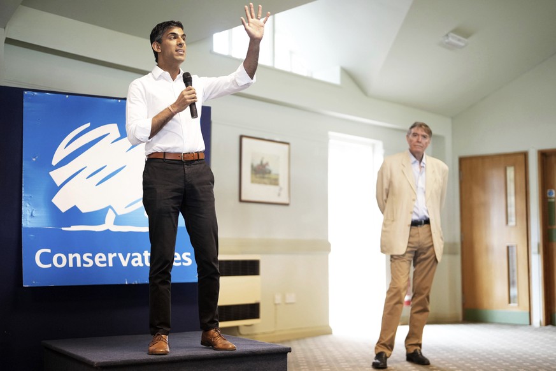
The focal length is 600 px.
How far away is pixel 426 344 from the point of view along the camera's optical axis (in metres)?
5.25

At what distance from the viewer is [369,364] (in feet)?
13.8

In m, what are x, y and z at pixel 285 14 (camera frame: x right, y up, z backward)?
(0.07, 1.77, -6.25)

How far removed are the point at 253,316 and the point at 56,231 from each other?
2.29m

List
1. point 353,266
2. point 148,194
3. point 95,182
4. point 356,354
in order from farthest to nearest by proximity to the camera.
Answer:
point 353,266 > point 356,354 > point 95,182 > point 148,194

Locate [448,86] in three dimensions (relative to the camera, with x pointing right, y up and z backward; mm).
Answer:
(1962, 1143, -6969)

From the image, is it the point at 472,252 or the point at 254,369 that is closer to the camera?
the point at 254,369

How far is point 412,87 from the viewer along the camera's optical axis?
22.3 feet

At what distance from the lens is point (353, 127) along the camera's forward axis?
22.4 feet

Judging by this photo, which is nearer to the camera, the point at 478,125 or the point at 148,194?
the point at 148,194

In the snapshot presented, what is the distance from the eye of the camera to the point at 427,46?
20.1 feet

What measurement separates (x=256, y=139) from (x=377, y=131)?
1950 millimetres

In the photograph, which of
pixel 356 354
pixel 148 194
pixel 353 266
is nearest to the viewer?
pixel 148 194

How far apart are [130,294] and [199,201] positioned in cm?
137

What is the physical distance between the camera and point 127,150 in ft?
12.5

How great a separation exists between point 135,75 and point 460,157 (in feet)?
14.5

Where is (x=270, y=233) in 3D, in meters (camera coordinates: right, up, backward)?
(-0.07, -0.46, -5.84)

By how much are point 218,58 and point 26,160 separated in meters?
2.36

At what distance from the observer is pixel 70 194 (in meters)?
3.60

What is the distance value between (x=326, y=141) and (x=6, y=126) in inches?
144

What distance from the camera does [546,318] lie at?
266 inches

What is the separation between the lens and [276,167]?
19.5 feet

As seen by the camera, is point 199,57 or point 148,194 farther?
point 199,57
